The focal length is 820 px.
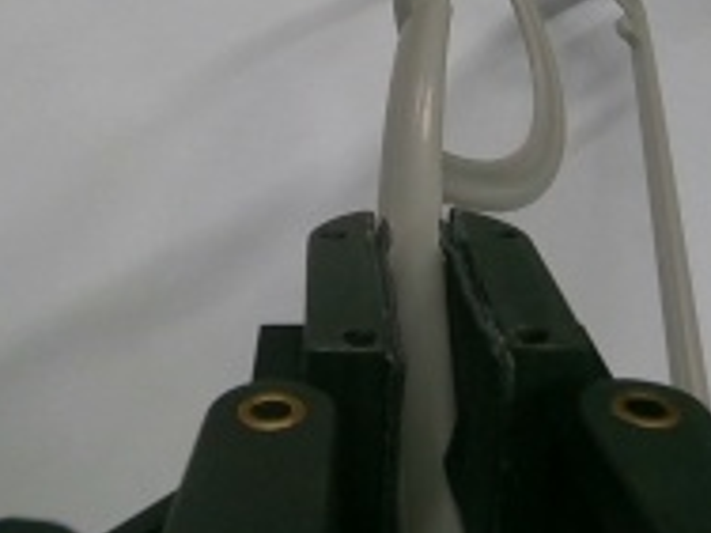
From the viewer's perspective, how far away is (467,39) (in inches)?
12.85

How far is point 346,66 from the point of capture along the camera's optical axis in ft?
1.008

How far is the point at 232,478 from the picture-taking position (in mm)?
64

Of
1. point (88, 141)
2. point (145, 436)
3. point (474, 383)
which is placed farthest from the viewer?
point (88, 141)

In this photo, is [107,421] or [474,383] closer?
[474,383]

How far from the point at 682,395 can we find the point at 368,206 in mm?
196

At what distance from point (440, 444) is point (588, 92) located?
0.258 m

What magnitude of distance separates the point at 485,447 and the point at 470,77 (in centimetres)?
24.9

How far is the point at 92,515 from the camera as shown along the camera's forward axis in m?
0.198

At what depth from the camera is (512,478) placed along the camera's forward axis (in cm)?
8.1

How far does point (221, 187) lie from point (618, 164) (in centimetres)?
14.2

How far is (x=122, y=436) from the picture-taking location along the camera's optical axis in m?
0.211

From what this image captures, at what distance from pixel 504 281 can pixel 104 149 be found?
20.4 centimetres

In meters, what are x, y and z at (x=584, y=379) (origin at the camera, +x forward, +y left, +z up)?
(0.080, -0.022, -0.011)

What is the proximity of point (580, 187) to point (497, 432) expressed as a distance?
22.1cm

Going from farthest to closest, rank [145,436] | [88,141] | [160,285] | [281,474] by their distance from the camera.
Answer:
1. [88,141]
2. [160,285]
3. [145,436]
4. [281,474]

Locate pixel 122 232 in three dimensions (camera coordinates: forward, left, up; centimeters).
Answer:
(24.7, 7.1, 1.0)

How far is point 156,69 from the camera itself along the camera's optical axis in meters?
0.291

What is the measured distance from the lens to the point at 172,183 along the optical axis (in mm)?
261

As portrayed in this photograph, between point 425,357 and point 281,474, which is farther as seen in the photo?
point 425,357

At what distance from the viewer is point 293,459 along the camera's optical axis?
6.7 centimetres

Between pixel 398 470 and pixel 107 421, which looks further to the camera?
pixel 107 421

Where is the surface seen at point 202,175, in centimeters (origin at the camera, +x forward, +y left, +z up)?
(26.5, 5.0, 3.0)
